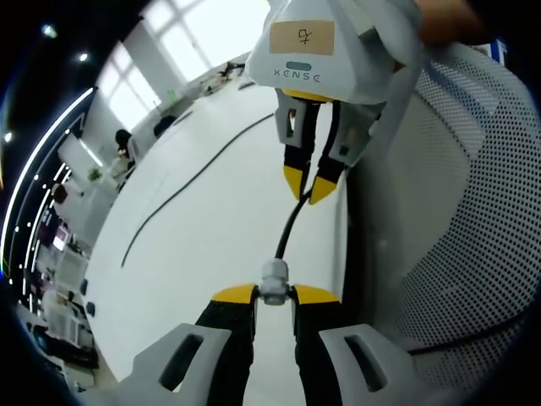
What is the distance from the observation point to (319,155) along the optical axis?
0.319 meters

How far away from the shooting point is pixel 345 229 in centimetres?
22.2

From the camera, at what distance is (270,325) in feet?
0.604

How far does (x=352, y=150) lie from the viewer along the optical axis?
0.412 feet

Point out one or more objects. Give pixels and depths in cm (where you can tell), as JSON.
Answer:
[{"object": "white table", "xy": [211, 219], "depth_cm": 32.8}, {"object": "black cable", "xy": [290, 224]}, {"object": "pale gland", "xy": [274, 279], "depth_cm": 10.9}]

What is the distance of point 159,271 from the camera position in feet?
0.997

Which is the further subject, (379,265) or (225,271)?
(225,271)

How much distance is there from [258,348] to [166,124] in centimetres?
163.8

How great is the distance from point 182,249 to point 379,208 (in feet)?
1.154

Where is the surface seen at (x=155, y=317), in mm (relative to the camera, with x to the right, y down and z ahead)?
(-231, 220, 240)

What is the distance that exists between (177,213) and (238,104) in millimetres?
562

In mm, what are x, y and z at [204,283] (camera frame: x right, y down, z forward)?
(-109, 126, 252)

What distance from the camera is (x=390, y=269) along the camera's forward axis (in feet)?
0.559

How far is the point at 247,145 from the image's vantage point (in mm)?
436

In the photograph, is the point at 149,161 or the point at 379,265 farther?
the point at 149,161

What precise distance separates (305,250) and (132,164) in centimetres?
248.0

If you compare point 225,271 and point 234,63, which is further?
point 234,63

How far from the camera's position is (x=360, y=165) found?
27.3cm
